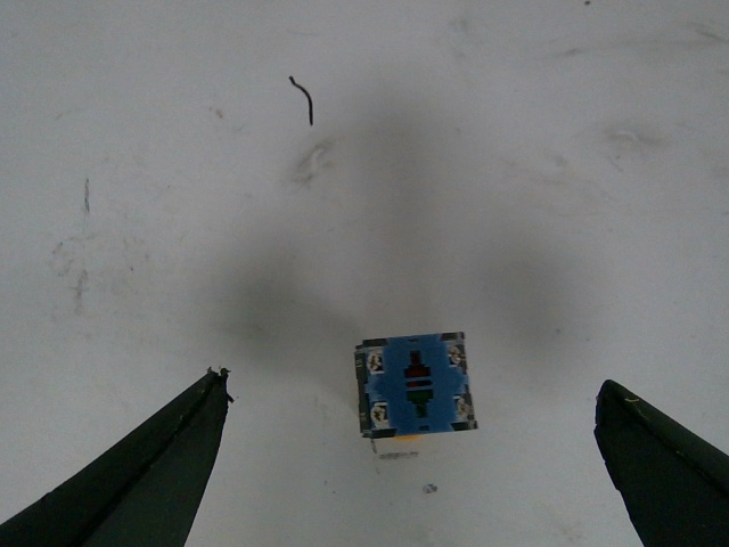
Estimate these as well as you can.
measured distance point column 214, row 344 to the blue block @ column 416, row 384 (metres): 0.12
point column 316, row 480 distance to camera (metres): 0.20
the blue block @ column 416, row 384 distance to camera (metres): 0.14
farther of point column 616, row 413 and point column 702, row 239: point column 702, row 239
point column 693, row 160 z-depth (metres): 0.24
